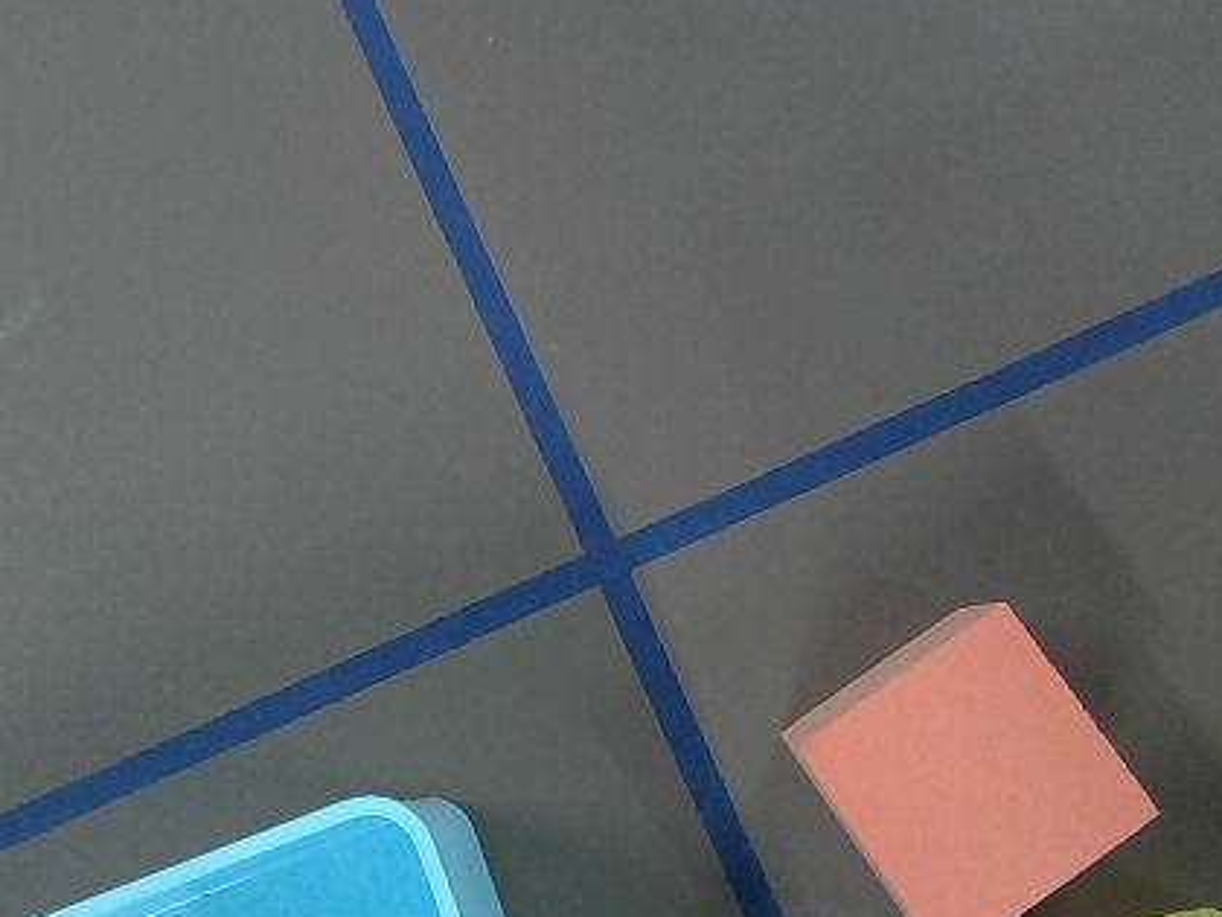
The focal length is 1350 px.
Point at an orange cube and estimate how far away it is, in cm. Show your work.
Position in the image: (961, 767)
Edges: (863, 850), (1075, 701)
Size in pixels = √((1075 − 863)² + (850 − 701)²) = 259 px
Physical size ≈ 6.2 cm
Distance from the camera = focal length × physical size / size in pixels = 1350 × 6.2 / 259 = 32.3 cm
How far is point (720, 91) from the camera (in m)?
0.42
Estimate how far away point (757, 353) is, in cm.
40.4
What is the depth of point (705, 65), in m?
0.42
